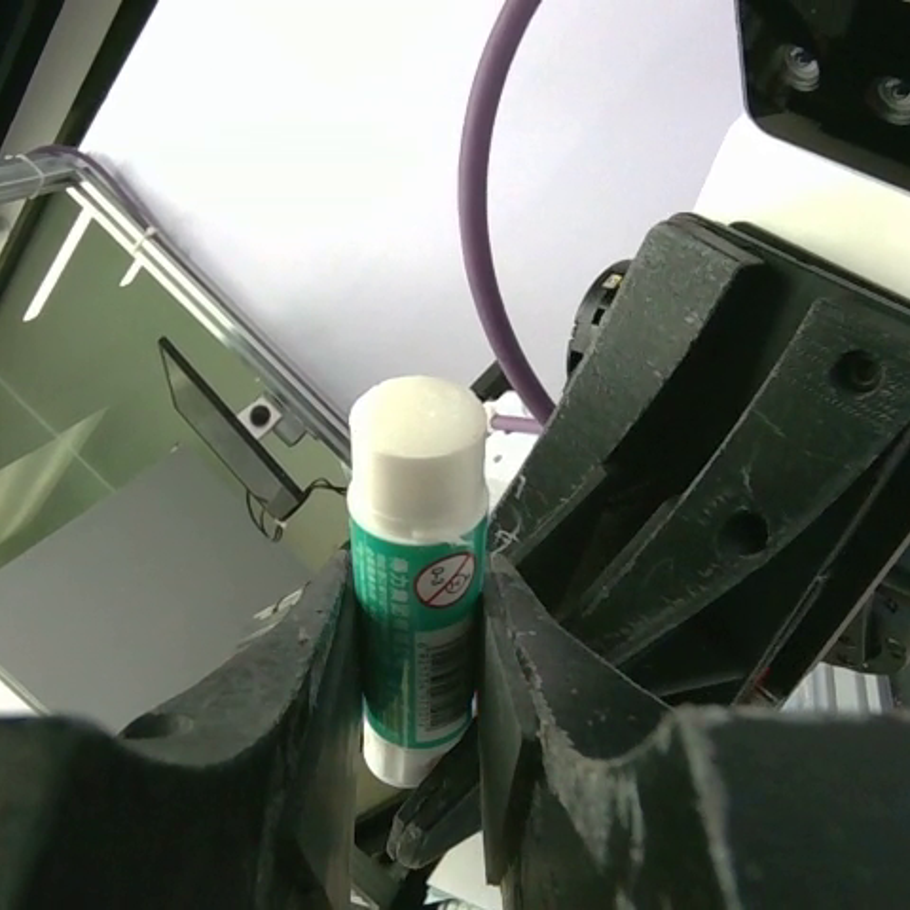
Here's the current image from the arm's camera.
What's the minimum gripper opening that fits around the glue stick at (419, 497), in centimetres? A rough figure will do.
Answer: My estimate is 2 centimetres.
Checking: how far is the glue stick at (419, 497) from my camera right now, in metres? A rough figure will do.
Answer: Roughly 0.10 metres.
